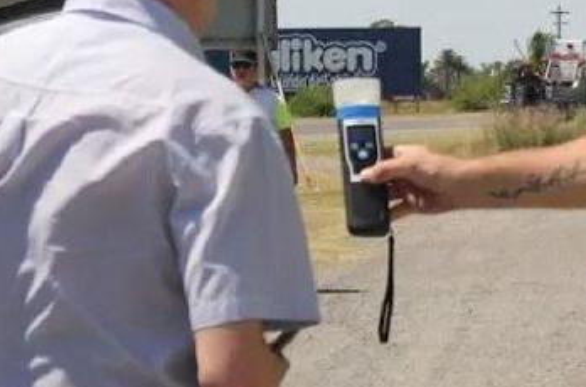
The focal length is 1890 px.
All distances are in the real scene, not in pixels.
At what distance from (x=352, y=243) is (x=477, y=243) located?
4.42 feet

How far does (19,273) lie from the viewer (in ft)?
9.24

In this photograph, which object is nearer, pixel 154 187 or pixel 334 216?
pixel 154 187

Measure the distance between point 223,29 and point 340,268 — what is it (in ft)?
22.3

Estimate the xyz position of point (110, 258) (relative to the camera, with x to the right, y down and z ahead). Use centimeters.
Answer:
(-27, 9, 279)

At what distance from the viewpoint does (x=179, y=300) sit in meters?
2.83

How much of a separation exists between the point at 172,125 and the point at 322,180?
99.0 feet

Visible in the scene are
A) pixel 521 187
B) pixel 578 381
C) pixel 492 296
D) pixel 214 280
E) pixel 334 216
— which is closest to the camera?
pixel 214 280

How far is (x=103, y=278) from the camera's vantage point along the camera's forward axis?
9.16 ft

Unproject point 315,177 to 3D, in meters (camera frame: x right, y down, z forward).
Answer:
(0.41, -0.29, 33.82)

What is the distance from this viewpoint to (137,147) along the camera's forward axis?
9.07 feet

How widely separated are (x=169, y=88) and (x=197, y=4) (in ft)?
0.88

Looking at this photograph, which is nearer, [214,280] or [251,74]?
[214,280]

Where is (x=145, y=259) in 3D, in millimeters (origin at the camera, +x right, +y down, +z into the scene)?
(-215, 97, 2791)

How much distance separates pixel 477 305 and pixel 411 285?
170 centimetres

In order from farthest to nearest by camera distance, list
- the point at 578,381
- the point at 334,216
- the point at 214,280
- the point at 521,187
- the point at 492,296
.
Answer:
the point at 334,216 > the point at 492,296 > the point at 578,381 > the point at 521,187 > the point at 214,280

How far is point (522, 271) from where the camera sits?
16.2 metres

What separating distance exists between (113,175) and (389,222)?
1105 mm

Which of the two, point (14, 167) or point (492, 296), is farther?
point (492, 296)

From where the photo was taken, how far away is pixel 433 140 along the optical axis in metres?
47.1

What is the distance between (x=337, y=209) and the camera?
83.8ft

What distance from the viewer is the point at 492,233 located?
21.3 meters

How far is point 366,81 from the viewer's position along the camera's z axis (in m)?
3.76
